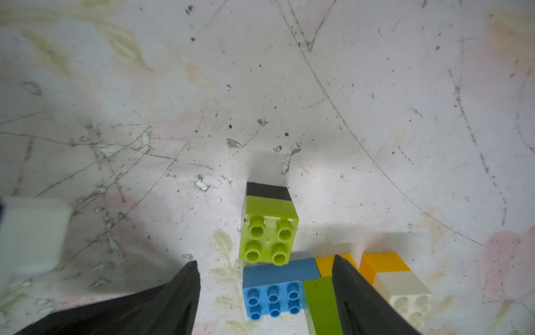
With the origin at the yellow brick at pixel (387, 262) and x increasing to the right in the image, is the blue brick at pixel (274, 293)'s x coordinate negative or positive? -> Negative.
Would light from a torch held at the yellow brick at pixel (387, 262) have to travel left or right across the picture to reach the green brick at pixel (270, 215)? -> Left.
